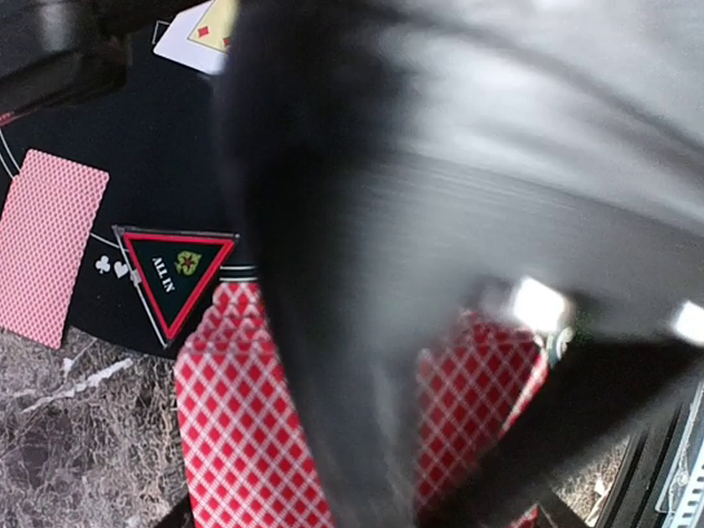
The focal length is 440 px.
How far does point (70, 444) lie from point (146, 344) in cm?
8.3

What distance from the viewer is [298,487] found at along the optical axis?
6.7 centimetres

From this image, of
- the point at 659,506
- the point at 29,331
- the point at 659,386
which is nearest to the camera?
the point at 659,386

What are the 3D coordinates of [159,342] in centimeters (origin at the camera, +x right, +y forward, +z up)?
(-10.1, 21.5, -4.1)

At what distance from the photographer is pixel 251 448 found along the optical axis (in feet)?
0.220

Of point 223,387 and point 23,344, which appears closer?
point 223,387

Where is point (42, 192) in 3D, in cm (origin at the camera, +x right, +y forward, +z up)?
(-17.9, 21.1, 4.1)

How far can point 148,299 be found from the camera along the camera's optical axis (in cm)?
21.5

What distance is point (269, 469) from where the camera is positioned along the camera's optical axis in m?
0.067

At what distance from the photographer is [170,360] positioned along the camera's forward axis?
0.219 metres

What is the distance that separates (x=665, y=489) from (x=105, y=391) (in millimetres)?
393

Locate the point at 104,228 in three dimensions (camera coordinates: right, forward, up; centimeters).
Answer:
(-13.5, 21.6, 1.9)

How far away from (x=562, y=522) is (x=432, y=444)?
0.096ft

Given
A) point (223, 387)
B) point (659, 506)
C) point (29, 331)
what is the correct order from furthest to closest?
point (659, 506) > point (29, 331) > point (223, 387)

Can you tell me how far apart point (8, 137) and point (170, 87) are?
0.368 feet

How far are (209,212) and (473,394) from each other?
189 millimetres

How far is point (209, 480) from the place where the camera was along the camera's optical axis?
2.64 inches

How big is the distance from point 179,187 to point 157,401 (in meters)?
0.116

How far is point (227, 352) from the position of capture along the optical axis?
0.067 m

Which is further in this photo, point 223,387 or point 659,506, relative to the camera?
point 659,506

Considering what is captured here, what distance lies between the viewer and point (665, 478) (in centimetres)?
25.3

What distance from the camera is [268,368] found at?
6.7 centimetres

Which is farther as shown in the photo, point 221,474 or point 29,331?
point 29,331
